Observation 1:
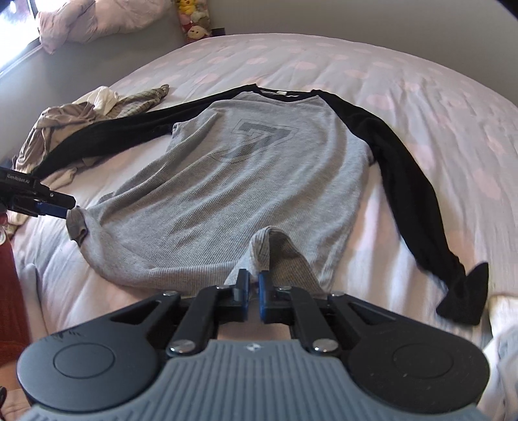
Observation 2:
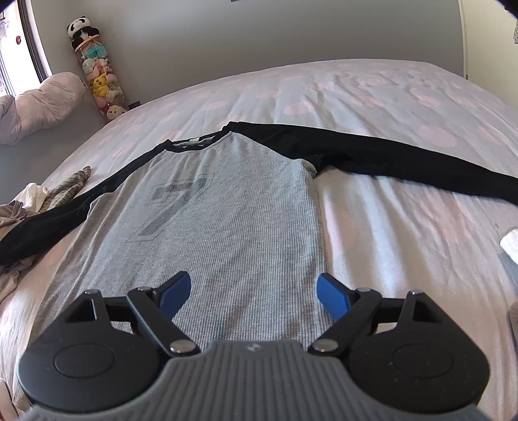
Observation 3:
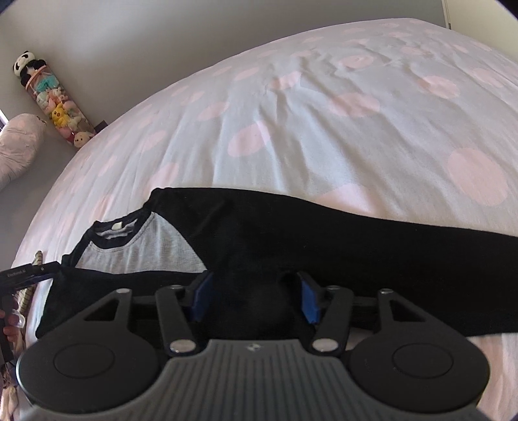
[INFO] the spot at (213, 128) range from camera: 15.2 inches.
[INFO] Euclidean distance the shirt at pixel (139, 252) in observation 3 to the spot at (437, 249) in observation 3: 11.6 inches.
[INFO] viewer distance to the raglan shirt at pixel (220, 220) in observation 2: 10.5 inches.
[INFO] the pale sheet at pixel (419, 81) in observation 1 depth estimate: 20.5 inches.
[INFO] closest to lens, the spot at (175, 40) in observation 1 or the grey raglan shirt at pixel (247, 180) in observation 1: The grey raglan shirt at pixel (247, 180) in observation 1.
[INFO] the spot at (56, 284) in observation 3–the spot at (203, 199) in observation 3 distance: 12.2 inches.
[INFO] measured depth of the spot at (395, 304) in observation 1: 8.1 inches.
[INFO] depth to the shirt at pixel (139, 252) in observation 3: 10.3 inches.
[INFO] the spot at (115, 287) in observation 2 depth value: 9.0 inches.
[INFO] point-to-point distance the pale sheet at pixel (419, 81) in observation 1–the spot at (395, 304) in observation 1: 27.1 inches.
